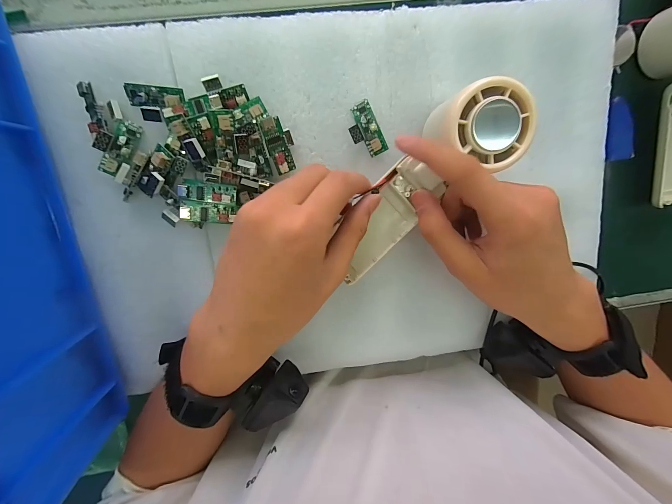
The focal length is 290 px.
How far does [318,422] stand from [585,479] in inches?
6.83

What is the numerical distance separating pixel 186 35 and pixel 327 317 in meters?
0.23

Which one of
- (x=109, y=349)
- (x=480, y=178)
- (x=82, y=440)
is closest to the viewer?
(x=480, y=178)

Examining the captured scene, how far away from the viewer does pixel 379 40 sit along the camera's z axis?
0.21 metres

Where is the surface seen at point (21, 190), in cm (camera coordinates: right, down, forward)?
(-20.3, -4.0, 19.0)

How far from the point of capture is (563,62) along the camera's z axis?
23.1cm

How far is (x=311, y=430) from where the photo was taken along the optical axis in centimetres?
22.4

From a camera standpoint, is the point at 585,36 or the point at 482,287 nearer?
the point at 482,287

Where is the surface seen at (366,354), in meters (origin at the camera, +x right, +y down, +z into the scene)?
(0.028, 0.093, 0.266)

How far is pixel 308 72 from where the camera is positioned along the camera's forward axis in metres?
0.21

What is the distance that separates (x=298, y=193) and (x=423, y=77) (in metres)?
0.14

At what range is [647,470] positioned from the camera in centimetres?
19.9

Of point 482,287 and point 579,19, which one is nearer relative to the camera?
point 482,287

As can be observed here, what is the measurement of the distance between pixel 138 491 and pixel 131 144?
0.847 ft

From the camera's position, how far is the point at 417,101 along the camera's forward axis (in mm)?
222

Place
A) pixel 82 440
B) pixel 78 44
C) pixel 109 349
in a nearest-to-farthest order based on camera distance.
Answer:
pixel 78 44 < pixel 82 440 < pixel 109 349

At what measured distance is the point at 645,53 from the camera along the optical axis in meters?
0.25

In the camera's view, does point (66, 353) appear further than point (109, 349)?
No

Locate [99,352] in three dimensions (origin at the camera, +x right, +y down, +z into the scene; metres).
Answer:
(-0.187, 0.080, 0.233)

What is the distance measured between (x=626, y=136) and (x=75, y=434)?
493 millimetres

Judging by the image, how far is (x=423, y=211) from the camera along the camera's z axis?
20.2 cm

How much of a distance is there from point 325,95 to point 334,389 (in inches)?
9.63

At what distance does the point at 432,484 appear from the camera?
0.17 metres
